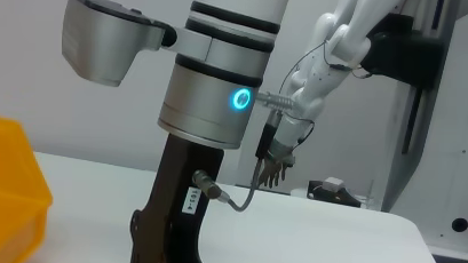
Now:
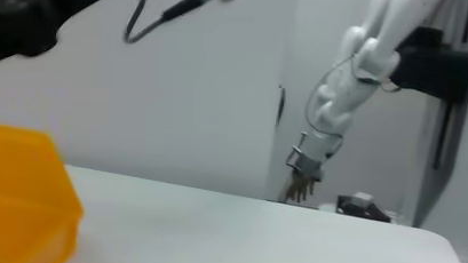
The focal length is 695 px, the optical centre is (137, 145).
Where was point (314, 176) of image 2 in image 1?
[285, 162]
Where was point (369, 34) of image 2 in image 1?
[341, 21]
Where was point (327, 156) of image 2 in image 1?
[299, 141]
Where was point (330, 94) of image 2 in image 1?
[302, 80]
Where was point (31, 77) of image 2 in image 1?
[0, 62]
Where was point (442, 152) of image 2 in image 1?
[411, 138]
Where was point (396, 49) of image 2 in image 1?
[367, 36]
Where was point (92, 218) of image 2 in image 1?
[62, 206]
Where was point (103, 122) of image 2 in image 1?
[74, 109]
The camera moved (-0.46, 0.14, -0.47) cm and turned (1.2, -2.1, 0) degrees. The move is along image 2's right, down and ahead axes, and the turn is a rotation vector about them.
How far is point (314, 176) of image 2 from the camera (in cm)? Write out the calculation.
Same point in image 1: (285, 162)
Lens distortion: small
With the camera's turn undone = (285, 162) rotated by (-1.2, 2.1, 0) degrees = (312, 177)
Parallax in x = 312 - 314 = -2 px, too small to triangulate
Estimated depth ≈ 209.0 cm
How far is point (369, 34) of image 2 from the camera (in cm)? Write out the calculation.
Same point in image 1: (341, 21)
Lens distortion: small
With the camera's turn undone = (341, 21) rotated by (-1.2, 2.1, 0) degrees = (368, 35)
Parallax in x = 368 - 369 = -1 px, too small to triangulate
Estimated depth ≈ 208.6 cm
